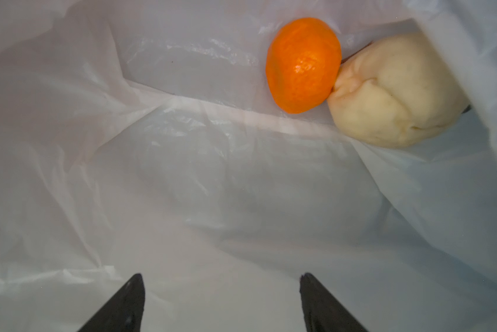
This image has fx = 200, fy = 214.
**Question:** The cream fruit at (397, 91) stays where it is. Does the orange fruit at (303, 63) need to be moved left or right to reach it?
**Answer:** right

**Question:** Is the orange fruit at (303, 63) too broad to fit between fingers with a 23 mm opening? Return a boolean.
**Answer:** True

